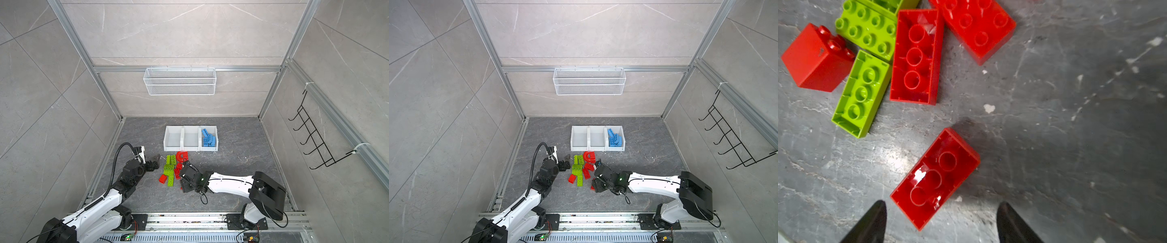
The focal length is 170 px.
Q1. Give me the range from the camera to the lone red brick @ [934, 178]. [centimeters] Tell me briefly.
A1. Somewhere near 12.1 cm.

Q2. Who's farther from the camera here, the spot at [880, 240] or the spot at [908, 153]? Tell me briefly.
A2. My answer is the spot at [908, 153].

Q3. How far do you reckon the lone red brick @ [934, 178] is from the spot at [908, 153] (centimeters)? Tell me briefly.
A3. 3.7 cm or so.

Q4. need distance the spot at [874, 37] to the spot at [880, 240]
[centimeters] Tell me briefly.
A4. Just about 13.9 cm.

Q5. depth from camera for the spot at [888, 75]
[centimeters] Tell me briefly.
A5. I'd estimate 13.2 cm.

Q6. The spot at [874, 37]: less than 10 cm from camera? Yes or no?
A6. no

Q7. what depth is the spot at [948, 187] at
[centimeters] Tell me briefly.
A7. About 12.0 cm from the camera.

